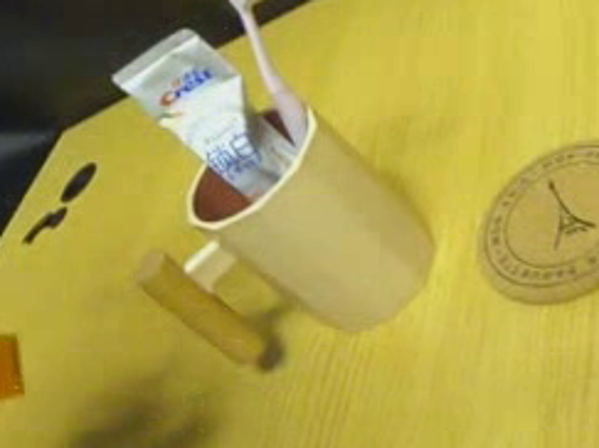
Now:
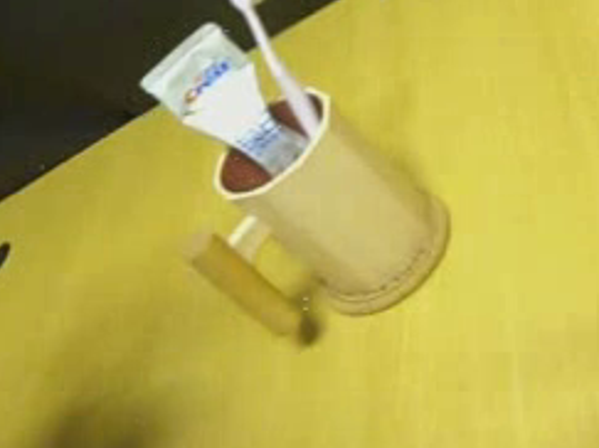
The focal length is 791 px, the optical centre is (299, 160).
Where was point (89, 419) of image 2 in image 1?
[161, 389]
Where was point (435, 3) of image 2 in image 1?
out of view
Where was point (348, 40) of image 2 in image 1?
out of view
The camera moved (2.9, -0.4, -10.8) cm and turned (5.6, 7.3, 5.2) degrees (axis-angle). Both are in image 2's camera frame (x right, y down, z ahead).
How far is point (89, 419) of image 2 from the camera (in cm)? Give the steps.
Match in image 1: (161, 389)
Lens distortion: too large to triangulate
Depth by eye ≈ 52.5 cm
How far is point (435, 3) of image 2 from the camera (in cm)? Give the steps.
Match in image 1: out of view, so can't triangulate
Depth by eye ≈ 61.3 cm
